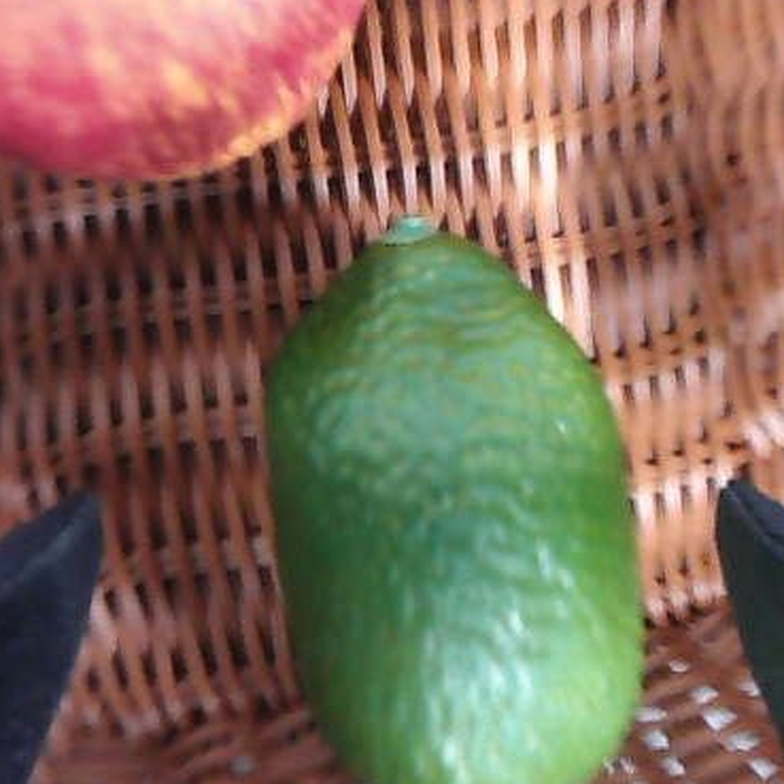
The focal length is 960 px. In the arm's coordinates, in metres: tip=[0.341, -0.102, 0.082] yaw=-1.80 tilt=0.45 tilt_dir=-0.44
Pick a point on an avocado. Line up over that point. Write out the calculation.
Avocado: at (451, 513)
Going straight down, the gripper lands at: (421, 513)
Error right in the image ~ 0.004 m
Error up in the image ~ 0.001 m
Image right, in the arm's axes = (cos(yaw), sin(yaw)) = (cos(-1.80), sin(-1.80)) = (-0.227, -0.974)
Image up, in the arm's axes = (-sin(yaw), cos(yaw)) = (0.974, -0.227)
Move = error right * image right + error up * image up = 0.004 * (-0.227, -0.974) + 0.001 * (0.974, -0.227) = (0.000, -0.004) m
New position = tip + move = (0.341, -0.102) + (0.000, -0.004) = (0.341, -0.106) m
Length of the move = sqrt(0.000**2 + (-0.004)**2) = 0.004 m
Lined up to begin with (within 0.02 m)? 0.004 < 0.02, so yes
